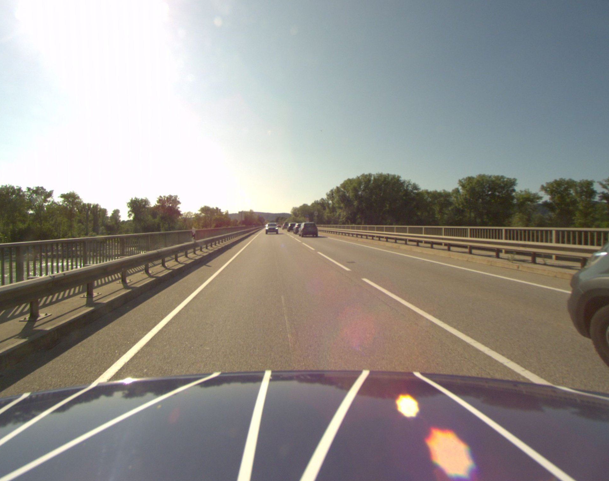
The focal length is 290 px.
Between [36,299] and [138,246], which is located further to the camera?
[138,246]

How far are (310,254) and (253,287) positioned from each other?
7.95 m

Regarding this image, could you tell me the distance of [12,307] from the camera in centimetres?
324

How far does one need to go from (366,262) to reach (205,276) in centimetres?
637

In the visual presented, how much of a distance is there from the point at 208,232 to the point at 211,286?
14.0 meters

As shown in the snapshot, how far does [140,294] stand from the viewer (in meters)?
6.14

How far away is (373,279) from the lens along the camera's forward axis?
8634mm

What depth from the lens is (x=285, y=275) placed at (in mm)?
9311

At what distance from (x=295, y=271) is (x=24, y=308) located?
7.27 meters

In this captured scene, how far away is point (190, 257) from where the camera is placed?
41.3 ft

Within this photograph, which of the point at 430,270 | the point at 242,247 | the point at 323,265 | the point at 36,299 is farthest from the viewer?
the point at 242,247

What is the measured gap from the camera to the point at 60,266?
5.78m

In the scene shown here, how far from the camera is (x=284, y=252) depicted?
16.0 metres

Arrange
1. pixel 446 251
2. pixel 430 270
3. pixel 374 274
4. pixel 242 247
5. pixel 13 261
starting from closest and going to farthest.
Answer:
pixel 13 261 → pixel 374 274 → pixel 430 270 → pixel 446 251 → pixel 242 247

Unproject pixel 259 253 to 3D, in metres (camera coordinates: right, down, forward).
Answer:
(-2.60, 0.73, 15.96)

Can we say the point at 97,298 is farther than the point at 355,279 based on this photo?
No

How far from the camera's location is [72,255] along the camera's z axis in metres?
6.20

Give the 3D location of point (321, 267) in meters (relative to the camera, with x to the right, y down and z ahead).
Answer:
(0.53, 0.98, 10.77)

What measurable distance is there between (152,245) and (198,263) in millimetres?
1947

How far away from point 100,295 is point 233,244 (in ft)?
53.2

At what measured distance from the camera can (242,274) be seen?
31.2 ft

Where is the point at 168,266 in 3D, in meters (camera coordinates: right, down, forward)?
(-4.91, 0.94, 9.91)
